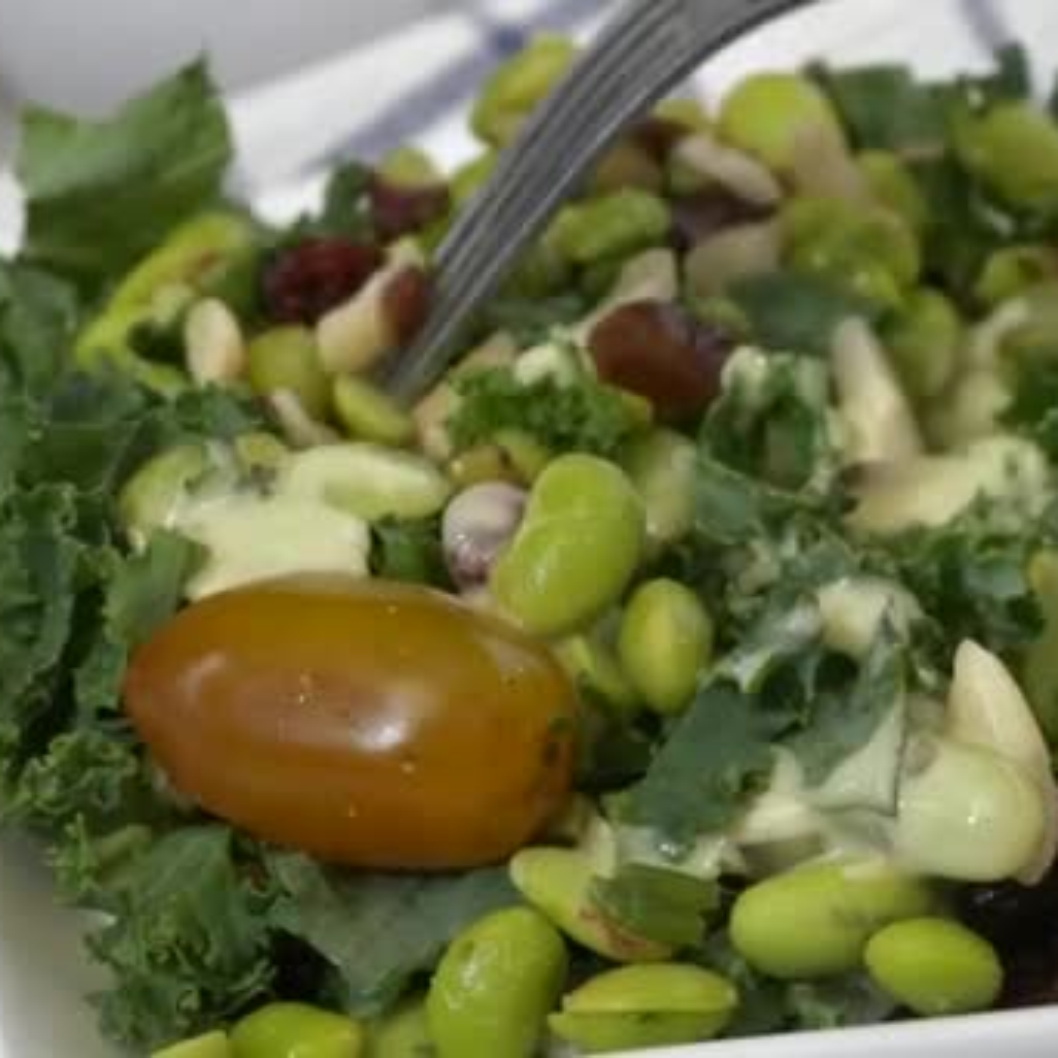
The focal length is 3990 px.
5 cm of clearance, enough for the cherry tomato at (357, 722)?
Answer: Yes.
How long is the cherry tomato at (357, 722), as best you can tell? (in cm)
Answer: Roughly 3 cm.
